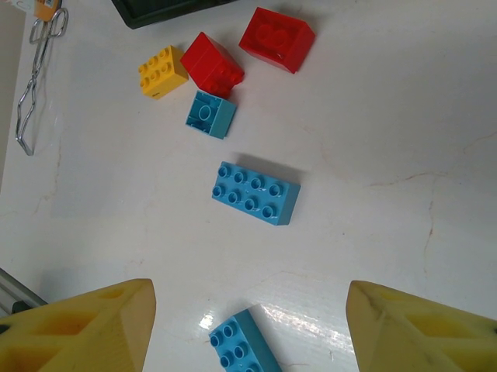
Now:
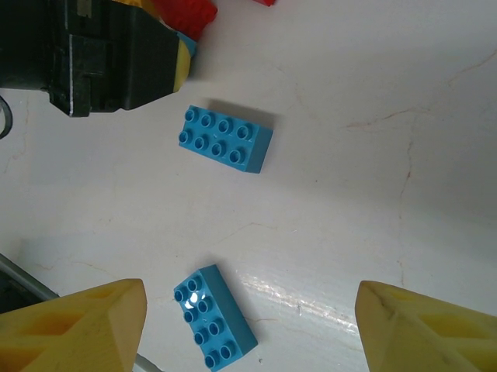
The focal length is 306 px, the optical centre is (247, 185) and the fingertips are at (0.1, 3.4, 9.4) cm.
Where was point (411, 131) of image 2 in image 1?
[432, 192]
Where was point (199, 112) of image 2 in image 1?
[232, 169]
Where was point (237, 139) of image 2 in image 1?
[269, 196]
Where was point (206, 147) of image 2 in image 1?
[239, 201]
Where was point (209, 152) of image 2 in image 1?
[242, 206]
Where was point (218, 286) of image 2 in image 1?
[252, 331]
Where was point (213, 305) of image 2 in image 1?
[249, 351]
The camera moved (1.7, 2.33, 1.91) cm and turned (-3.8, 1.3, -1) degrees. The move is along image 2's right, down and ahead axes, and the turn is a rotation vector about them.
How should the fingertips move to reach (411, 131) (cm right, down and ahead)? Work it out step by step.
Same point in image 1: (432, 192)
Lens distortion: small
Corrected for the turn = (432, 192) rotated by (3.8, -1.3, 1) degrees = (423, 175)
Parallax in y = 175 - 131 = 44 px
Pixels from centre = 175 - 185 = -10 px
Depth = (focal length * move down - pixels from centre * move ahead) / parallax = (306 * 2.33 - (-10) * 1.91) / 44 = (712.98 - (-19.1)) / 44 = 732.08 / 44 = 16.6 cm
Right of the camera = (x - centre x) * depth / focal length = (411 - 247) * 16.6 / 306 = 8.9 cm
Down from the camera = (y - centre y) * depth / focal length = (131 - 185) * 16.6 / 306 = -2.9 cm
Offset = (right, down, depth) - fingertips = (8.9, -2.9, 16.6) - (0.1, 3.4, 9.4) = (8.8, -6.3, 7.2) cm
Would closing now pinch that exact spot? no
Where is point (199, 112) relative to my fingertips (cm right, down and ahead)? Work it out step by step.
Same point in image 1: (232, 169)
Lens distortion: small
Corrected for the turn = (232, 169) rotated by (3.8, -1.3, 1) degrees = (225, 148)
Parallax in y = 148 - 112 = 36 px
Pixels from centre = 148 - 185 = -37 px
Depth = (focal length * move down - pixels from centre * move ahead) / parallax = (306 * 2.33 - (-37) * 1.91) / 36 = (712.98 - (-70.67)) / 36 = 783.65 / 36 = 21.8 cm
Right of the camera = (x - centre x) * depth / focal length = (199 - 247) * 21.8 / 306 = -3.4 cm
Down from the camera = (y - centre y) * depth / focal length = (112 - 185) * 21.8 / 306 = -5.2 cm
Offset = (right, down, depth) - fingertips = (-3.4, -5.2, 21.8) - (0.1, 3.4, 9.4) = (-3.5, -8.6, 12.4) cm
Would closing now pinch that exact spot? no
